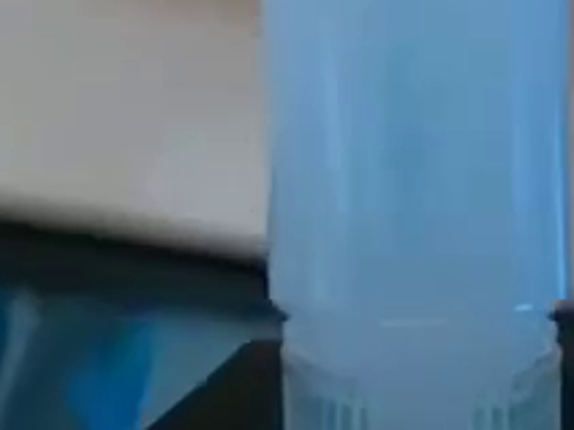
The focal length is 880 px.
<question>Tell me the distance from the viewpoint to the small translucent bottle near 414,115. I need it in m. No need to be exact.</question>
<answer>0.09 m</answer>
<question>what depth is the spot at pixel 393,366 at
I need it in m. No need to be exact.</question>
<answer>0.09 m</answer>
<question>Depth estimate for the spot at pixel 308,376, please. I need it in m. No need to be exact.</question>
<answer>0.09 m</answer>
